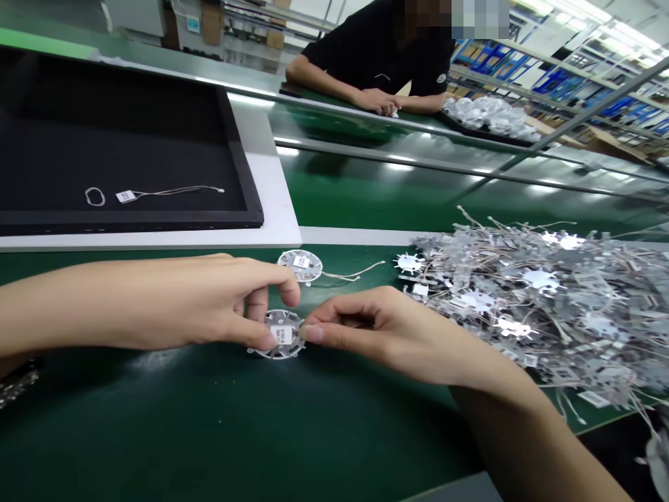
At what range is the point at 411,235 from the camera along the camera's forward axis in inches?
15.38

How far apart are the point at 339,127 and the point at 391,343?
2.572ft

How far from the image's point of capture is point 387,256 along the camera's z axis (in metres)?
0.344

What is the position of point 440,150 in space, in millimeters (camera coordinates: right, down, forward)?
(503, -650, 1190)

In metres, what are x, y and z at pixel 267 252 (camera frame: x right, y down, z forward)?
(-0.088, 0.003, 0.271)

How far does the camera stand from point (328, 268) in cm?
28.8

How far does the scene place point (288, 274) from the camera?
15.1cm

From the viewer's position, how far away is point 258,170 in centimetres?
31.0

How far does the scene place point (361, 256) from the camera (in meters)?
0.325

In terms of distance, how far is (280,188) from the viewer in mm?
310

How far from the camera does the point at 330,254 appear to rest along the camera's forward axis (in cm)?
30.6

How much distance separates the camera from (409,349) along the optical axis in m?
0.142

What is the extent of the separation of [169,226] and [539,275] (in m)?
0.430

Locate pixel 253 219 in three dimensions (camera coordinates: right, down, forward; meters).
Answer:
(-0.092, -0.048, 0.235)
